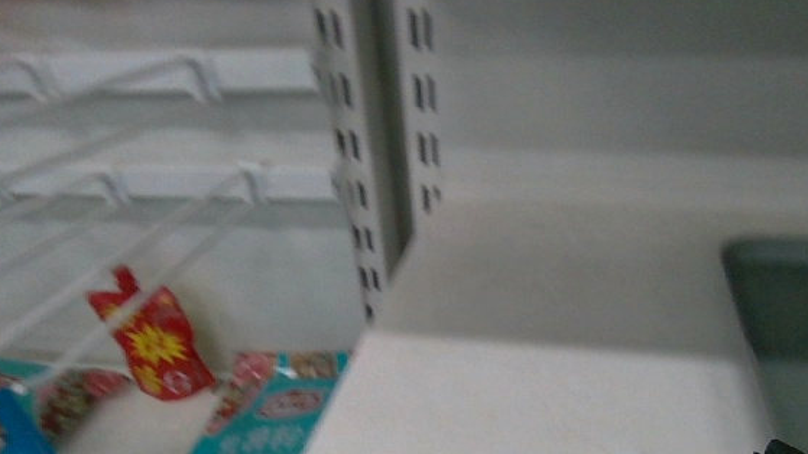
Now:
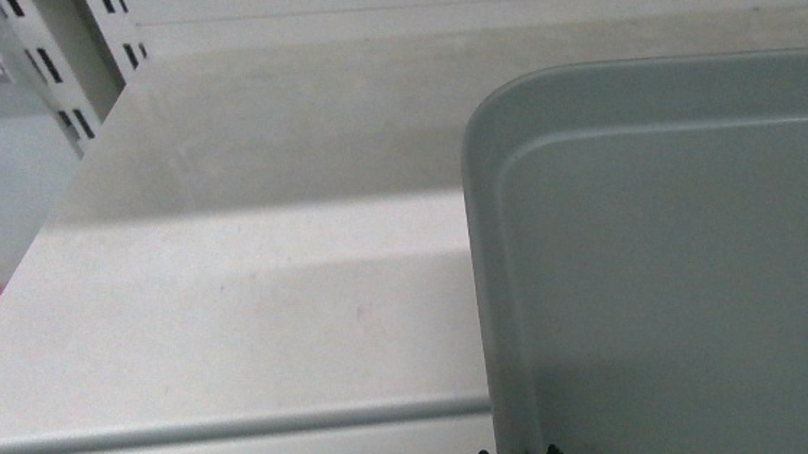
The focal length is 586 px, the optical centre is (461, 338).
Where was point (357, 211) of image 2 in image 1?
[632, 363]
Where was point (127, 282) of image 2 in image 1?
[439, 390]
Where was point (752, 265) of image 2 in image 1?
out of view
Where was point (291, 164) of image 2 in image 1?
[567, 309]
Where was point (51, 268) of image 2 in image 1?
[376, 365]
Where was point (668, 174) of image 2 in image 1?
out of view
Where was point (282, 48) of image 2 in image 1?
[551, 205]
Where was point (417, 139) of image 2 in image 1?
[679, 305]
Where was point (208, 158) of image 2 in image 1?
[496, 292]
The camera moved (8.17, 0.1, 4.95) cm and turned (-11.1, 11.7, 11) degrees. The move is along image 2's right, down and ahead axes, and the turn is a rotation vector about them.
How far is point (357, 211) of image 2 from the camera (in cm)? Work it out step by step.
In image 1: (632, 363)
Lens distortion: small
Corrected for the turn = (632, 363) rotated by (11.1, -11.7, -11) degrees = (501, 229)
Parallax in x = 501 - 357 = 144 px
Pixels from centre = 501 - 461 = 40 px
Depth = (focal length * move right - pixels from centre * move ahead) / parallax = (586 * 8.17 - 40 * 4.95) / 144 = (4787.62 - 198) / 144 = 4589.62 / 144 = 31.9 cm
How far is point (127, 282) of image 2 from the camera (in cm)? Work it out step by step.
In image 1: (439, 390)
Lens distortion: small
Corrected for the turn = (439, 390) rotated by (11.1, -11.7, -11) degrees = (317, 291)
Parallax in x = 317 - 127 = 190 px
Pixels from centre = 317 - 461 = -144 px
Depth = (focal length * move right - pixels from centre * move ahead) / parallax = (586 * 8.17 - (-144) * 4.95) / 190 = (4787.62 - (-712.8)) / 190 = 5500.42 / 190 = 28.9 cm
